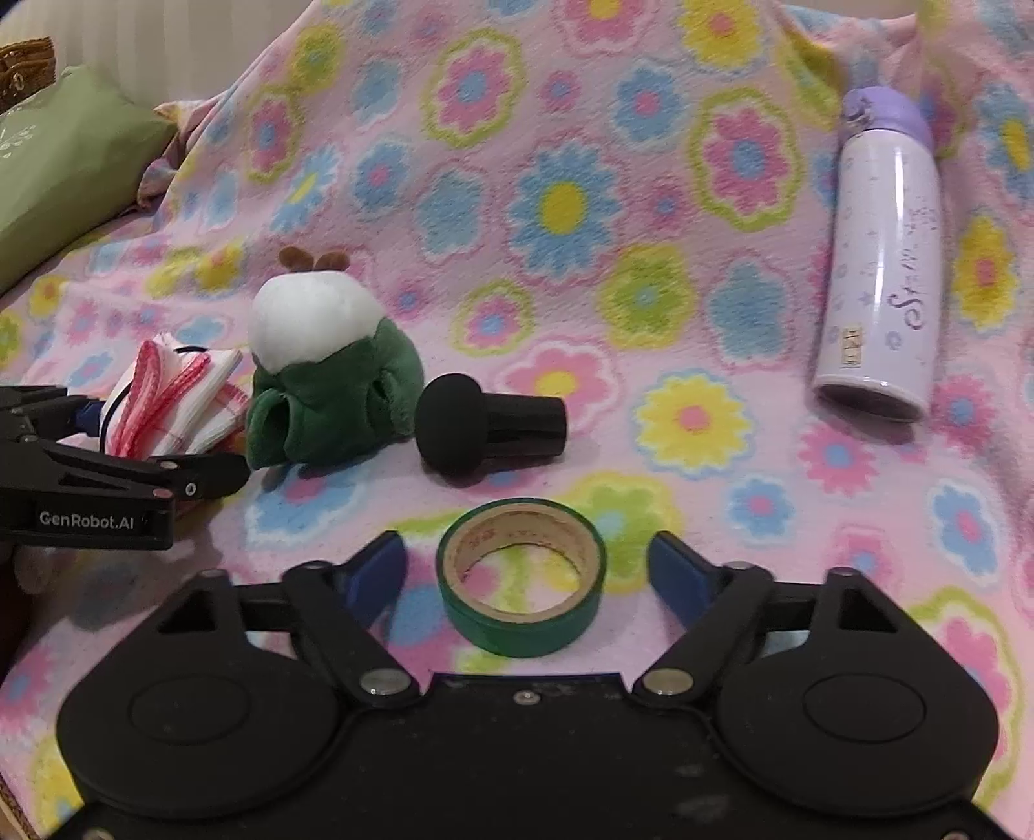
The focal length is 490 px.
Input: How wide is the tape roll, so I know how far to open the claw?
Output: approximately 4.5 centimetres
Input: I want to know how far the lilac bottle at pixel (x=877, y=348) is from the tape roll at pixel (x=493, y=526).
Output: approximately 17.6 centimetres
